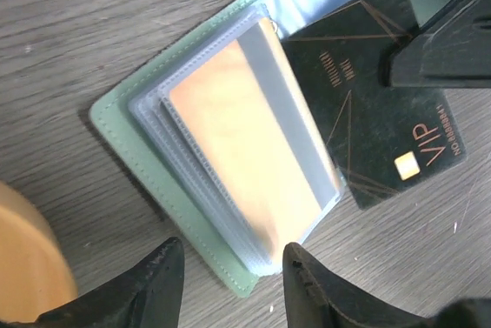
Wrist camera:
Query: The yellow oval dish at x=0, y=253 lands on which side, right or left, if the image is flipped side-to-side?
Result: right
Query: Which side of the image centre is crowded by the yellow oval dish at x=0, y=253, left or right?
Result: left
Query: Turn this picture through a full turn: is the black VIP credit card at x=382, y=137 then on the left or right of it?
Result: right
